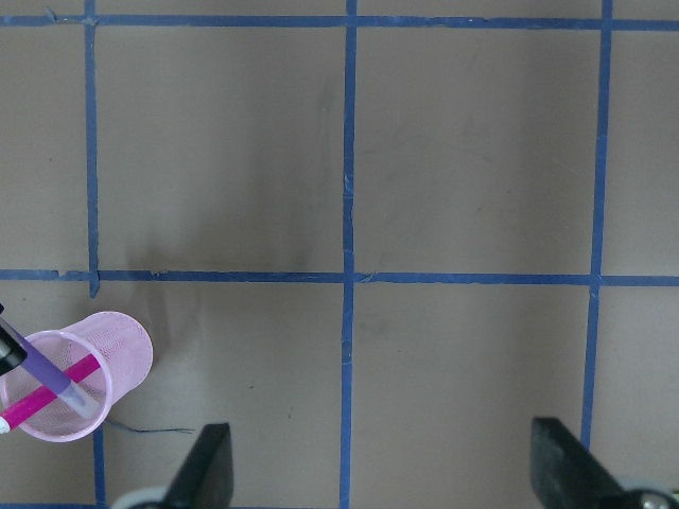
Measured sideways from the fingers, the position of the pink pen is 26 cm left.
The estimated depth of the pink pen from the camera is 36 cm.
